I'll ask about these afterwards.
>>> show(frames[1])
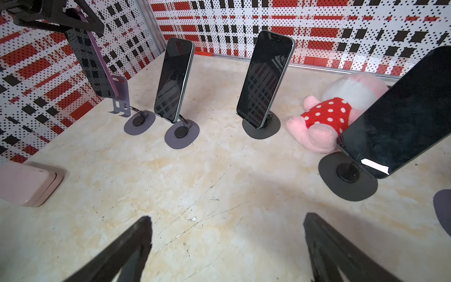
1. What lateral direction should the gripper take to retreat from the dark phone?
left
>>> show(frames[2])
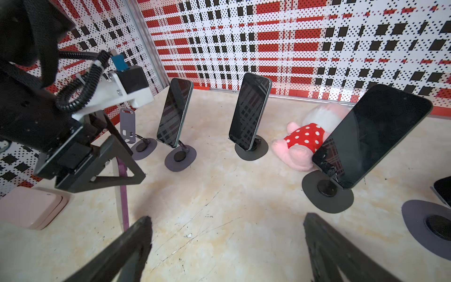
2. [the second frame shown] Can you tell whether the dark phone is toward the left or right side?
right
